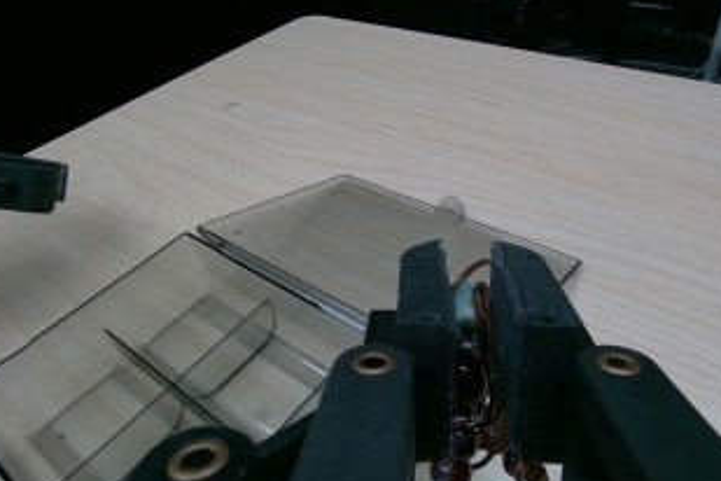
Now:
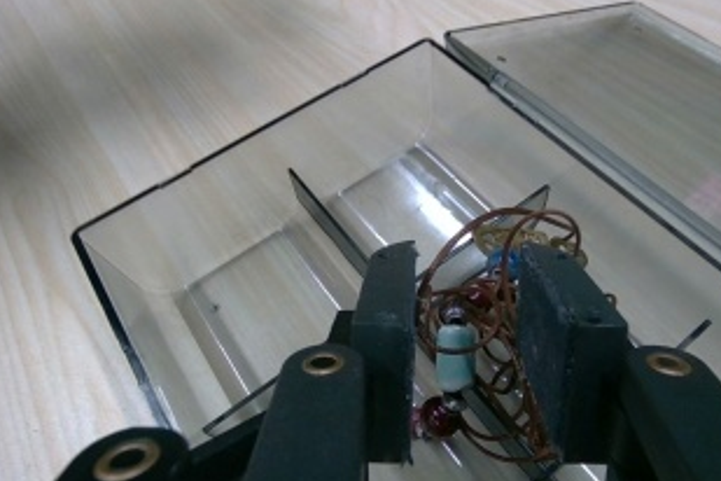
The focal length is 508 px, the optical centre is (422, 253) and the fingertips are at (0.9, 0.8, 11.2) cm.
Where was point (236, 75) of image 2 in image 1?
[75, 280]
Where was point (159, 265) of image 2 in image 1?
[14, 417]
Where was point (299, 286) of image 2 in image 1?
[126, 407]
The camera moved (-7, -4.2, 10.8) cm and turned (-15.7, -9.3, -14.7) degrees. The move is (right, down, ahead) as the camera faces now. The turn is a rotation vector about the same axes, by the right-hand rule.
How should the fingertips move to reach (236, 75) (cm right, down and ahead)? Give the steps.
In image 1: (75, 280)
Lens distortion: too large to triangulate
Estimated depth ≈ 23.3 cm
Right of the camera = (x - centre x) · depth / focal length = (236 - 422) · 23.3 / 508 = -8.5 cm
Down from the camera = (y - centre y) · depth / focal length = (75 - 253) · 23.3 / 508 = -8.2 cm
From the fingertips = (right, down, depth) - fingertips = (-8.5, -8.2, 23.3) - (0.9, 0.8, 11.2) = (-9.4, -9.0, 12.1) cm
Between the fingers? no
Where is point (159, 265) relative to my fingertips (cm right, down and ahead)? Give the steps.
In image 1: (14, 417)
Lens distortion: small
Corrected for the turn = (14, 417) rotated by (15.7, 9.3, 14.7) degrees = (134, 180)
Disparity in y = 180 - 265 = -85 px
Pixels from centre = 180 - 253 = -73 px
Depth = (focal length · move down - pixels from centre · move ahead) / disparity = (508 · (-4.2) - (-73) · 10.8) / (-85) = (-2133.6 - (-788.4)) / (-85) = -1345.2 / (-85) = 15.8 cm
Right of the camera = (x - centre x) · depth / focal length = (159 - 422) · 15.8 / 508 = -8.2 cm
Down from the camera = (y - centre y) · depth / focal length = (265 - 253) · 15.8 / 508 = 0.4 cm
From the fingertips = (right, down, depth) - fingertips = (-8.2, 0.4, 15.8) - (0.9, 0.8, 11.2) = (-9.1, -0.4, 4.6) cm
Between the fingers? no
